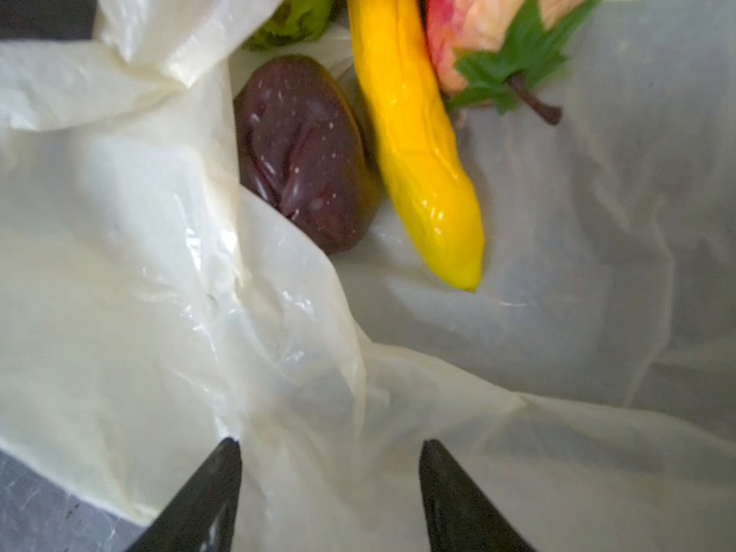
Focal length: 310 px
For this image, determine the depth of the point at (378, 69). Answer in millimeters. 104 millimeters.
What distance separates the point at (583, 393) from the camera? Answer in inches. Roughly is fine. 5 inches.
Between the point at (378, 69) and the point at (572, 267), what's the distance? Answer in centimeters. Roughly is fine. 10 centimeters.
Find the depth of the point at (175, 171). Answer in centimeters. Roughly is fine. 6 centimeters.
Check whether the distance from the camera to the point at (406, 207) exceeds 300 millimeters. No.
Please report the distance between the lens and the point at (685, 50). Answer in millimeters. 130 millimeters.
